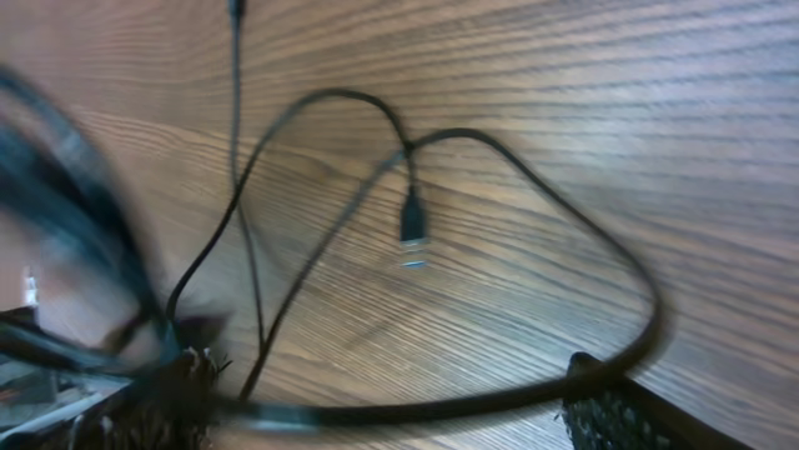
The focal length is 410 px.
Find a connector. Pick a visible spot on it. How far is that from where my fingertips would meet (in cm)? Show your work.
Where the fingertips would meet: pixel (394, 372), depth: about 9.5 cm
Connector: pixel (412, 216), depth: about 25.9 cm
Ahead = object depth - fingertip depth = 25.9 - 9.5 = 16.4 cm
Right of the fingertips: about 1.1 cm
Down from the fingertips: about -3.9 cm
Straight-line distance = sqrt(ahead^2 + right^2 + down^2) = sqrt(16.4^2 + 1.1^2 + (-3.9)^2) = 16.9 cm
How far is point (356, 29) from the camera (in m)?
0.265
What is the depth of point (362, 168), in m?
0.277
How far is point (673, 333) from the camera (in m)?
0.188
